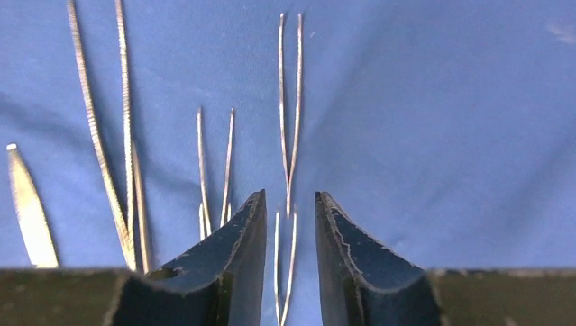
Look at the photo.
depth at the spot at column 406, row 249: 0.22 m
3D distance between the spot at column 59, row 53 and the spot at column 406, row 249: 0.20 m
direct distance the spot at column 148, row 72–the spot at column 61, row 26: 0.04 m
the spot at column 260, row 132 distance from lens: 0.19 m
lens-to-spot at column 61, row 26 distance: 0.17 m
